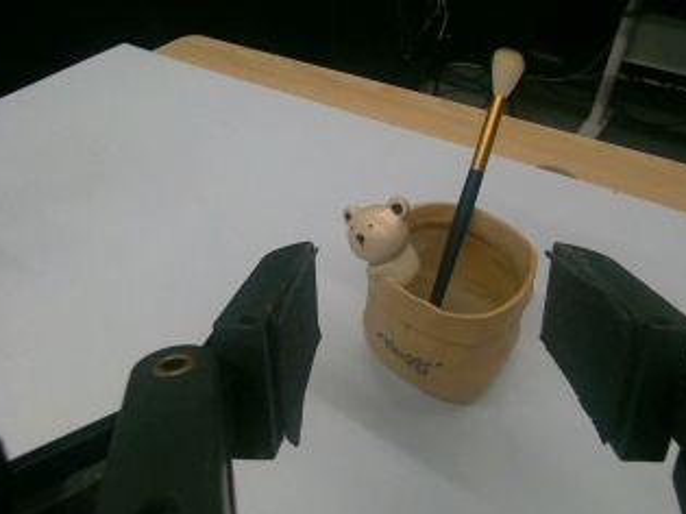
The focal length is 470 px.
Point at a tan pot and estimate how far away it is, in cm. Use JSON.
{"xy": [445, 345], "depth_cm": 20.8}
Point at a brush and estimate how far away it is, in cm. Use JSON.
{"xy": [508, 59], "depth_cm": 21.0}
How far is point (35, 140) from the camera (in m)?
0.436
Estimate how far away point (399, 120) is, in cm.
47.4
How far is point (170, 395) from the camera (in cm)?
6.4
